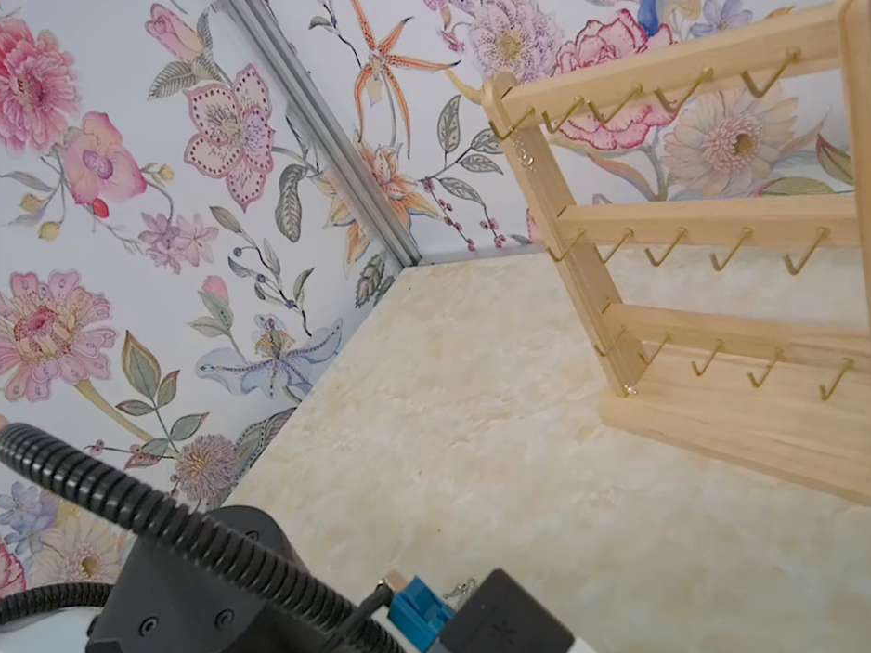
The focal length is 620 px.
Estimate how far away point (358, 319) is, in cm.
102.5
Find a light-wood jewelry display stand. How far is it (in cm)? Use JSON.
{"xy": [862, 433], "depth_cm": 40.9}
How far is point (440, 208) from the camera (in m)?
0.94
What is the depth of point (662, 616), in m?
0.42
